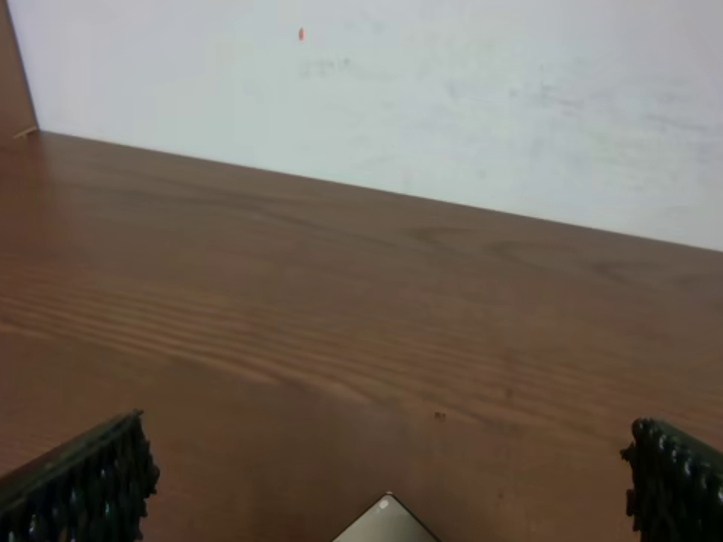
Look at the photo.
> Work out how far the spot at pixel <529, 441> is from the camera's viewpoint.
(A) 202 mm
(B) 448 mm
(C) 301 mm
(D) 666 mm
(C)
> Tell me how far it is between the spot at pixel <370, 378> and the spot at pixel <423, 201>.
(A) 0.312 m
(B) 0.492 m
(A)
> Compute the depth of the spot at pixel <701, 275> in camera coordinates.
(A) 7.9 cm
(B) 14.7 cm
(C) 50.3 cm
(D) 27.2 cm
(C)
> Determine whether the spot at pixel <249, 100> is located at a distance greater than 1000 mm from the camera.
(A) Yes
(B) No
(B)
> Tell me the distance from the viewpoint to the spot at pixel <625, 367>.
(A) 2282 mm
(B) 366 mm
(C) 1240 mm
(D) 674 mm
(B)
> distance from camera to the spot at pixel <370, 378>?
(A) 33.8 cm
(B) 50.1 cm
(A)
